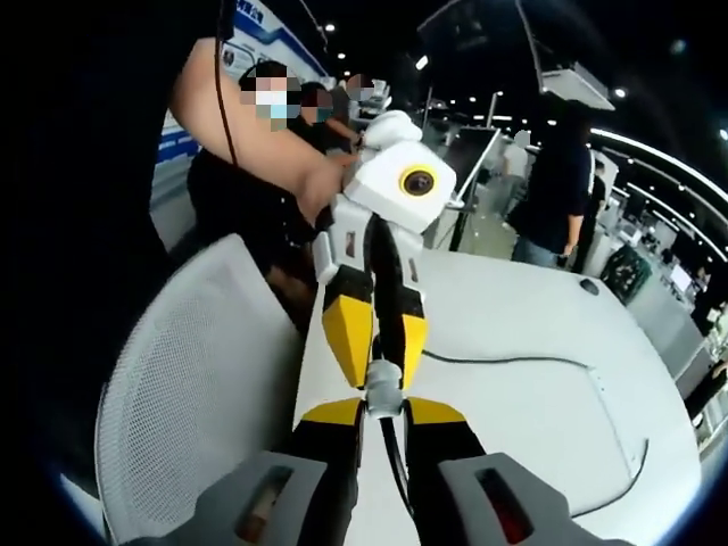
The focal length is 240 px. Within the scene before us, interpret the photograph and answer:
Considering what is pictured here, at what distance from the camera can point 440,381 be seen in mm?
329

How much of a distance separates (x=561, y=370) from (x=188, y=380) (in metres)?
0.610

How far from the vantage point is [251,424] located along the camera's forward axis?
0.798 ft

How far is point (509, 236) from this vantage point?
3.228m

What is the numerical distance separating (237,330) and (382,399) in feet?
0.920

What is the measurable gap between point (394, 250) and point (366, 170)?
62mm

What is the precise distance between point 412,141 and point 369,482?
324 millimetres

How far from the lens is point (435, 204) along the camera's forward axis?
166 mm

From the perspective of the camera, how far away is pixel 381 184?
153mm

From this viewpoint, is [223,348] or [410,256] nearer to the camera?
[410,256]

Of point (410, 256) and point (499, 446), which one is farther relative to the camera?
point (499, 446)

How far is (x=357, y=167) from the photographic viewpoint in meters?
0.149

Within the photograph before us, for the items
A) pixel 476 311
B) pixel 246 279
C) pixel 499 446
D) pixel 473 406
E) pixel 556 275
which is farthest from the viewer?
pixel 556 275

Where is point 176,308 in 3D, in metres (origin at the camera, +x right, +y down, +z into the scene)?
(-0.226, 0.030, 0.206)

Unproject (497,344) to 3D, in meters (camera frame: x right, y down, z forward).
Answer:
(0.232, 0.116, 0.403)

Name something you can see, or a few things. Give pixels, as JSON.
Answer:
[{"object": "thin black cable", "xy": [395, 449]}]

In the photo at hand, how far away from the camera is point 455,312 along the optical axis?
465mm

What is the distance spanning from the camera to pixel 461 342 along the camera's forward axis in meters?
0.398
